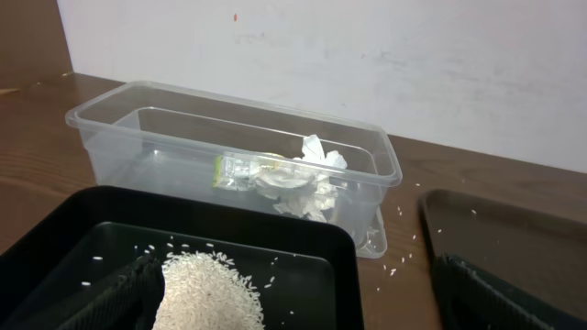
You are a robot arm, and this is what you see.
* **the black tray seen at column 108, row 219 left-right offset from the gripper axis (inches):** 7.4 left
* **end effector aim correction toward the rice seen at column 211, row 299 (inches):** 2.8 left / 5.5 down
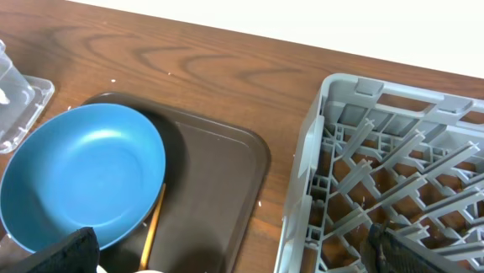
* **the black tray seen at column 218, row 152 left-right offset from the gripper axis (inches):** 0.5 left
